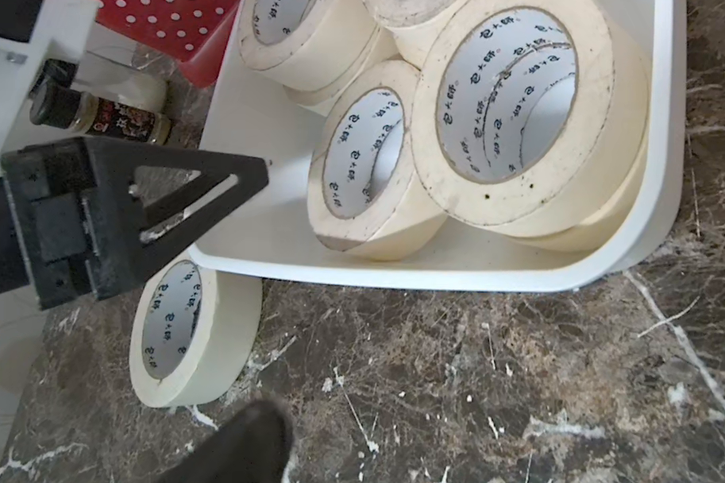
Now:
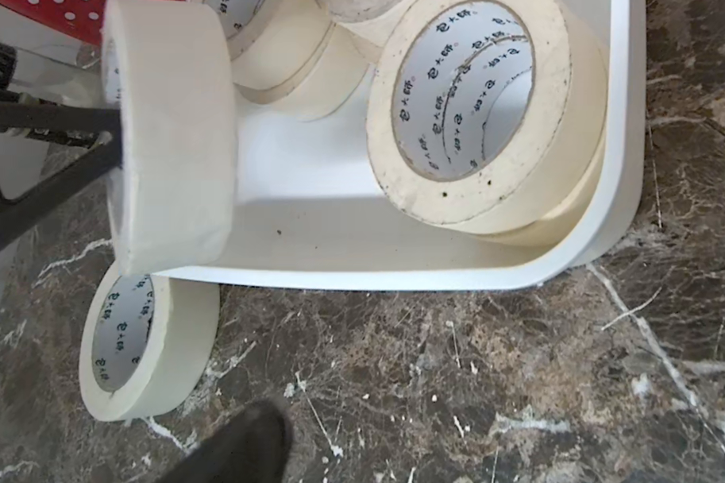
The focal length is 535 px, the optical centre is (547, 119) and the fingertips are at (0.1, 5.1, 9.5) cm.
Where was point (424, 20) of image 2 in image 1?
[469, 26]
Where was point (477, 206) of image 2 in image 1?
[519, 208]
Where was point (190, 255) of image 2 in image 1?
[237, 250]
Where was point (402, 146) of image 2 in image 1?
[445, 149]
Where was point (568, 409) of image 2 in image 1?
[603, 415]
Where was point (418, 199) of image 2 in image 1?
[460, 201]
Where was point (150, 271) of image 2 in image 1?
[198, 264]
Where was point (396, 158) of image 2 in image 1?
[439, 161]
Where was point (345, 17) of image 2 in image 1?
[392, 21]
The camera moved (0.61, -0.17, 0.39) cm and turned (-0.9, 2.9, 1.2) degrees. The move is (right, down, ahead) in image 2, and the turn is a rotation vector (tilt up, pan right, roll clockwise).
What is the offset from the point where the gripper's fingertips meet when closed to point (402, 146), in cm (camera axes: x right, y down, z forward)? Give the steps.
In image 1: (445, 149)
Lens distortion: small
Corrected for the turn = (445, 149) rotated by (0.9, -2.9, -1.2) degrees = (417, 143)
Parallax in x = 417 - 402 = 15 px
Pixels from centre = 417 - 547 = -130 px
Depth = (focal length · move right - pixels from centre · move ahead) / parallax = (535 · 0.61 - (-130) · 0.39) / 15 = (326.35 - (-50.7)) / 15 = 377.05 / 15 = 25.1 cm
Right of the camera = (x - centre x) · depth / focal length = (402 - 547) · 25.1 / 535 = -6.8 cm
Down from the camera = (y - centre y) · depth / focal length = (146 - 119) · 25.1 / 535 = 1.3 cm
Offset = (right, down, depth) - fingertips = (-6.8, 1.3, 25.1) - (0.1, 5.1, 9.5) = (-6.9, -3.8, 15.6) cm
Between the fingers? no
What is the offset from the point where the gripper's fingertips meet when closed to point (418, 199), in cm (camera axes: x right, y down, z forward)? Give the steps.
In image 1: (460, 201)
Lens distortion: small
Corrected for the turn = (460, 201) rotated by (0.9, -2.9, -1.2) degrees = (434, 195)
Parallax in x = 434 - 418 = 16 px
Pixels from centre = 434 - 547 = -113 px
Depth = (focal length · move right - pixels from centre · move ahead) / parallax = (535 · 0.61 - (-113) · 0.39) / 16 = (326.35 - (-44.07)) / 16 = 370.42 / 16 = 23.2 cm
Right of the camera ≈ -5.6 cm
Down from the camera ≈ 3.2 cm
Offset = (right, down, depth) - fingertips = (-5.6, 3.2, 23.2) - (0.1, 5.1, 9.5) = (-5.7, -1.9, 13.7) cm
Between the fingers? no
